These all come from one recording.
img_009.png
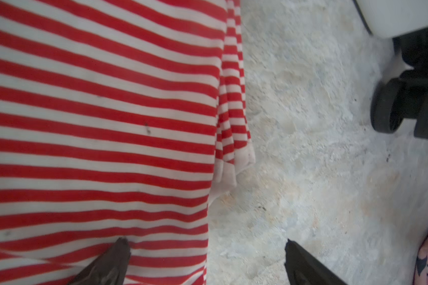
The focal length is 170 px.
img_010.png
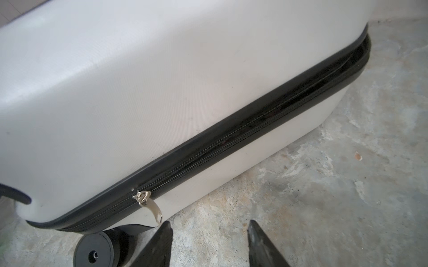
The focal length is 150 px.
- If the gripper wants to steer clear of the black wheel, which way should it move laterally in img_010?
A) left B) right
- B
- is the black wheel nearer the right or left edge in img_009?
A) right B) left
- A
